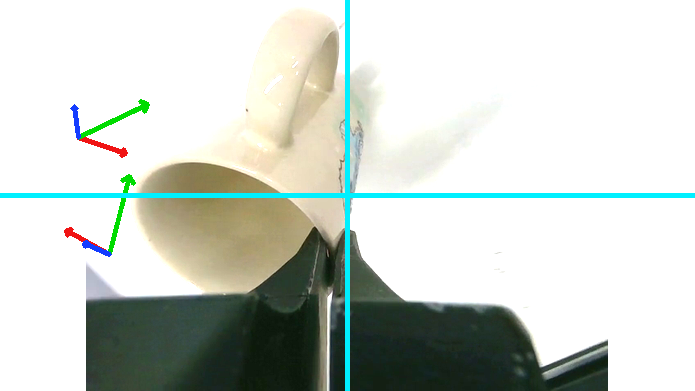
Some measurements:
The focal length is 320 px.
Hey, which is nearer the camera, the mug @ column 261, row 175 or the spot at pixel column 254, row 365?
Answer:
Closer: the spot at pixel column 254, row 365
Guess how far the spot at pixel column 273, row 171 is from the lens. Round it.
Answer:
Maybe 11 centimetres.
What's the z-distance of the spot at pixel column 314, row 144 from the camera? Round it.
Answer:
Approximately 14 centimetres.
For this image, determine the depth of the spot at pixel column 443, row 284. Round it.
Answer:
Looks like 29 centimetres.
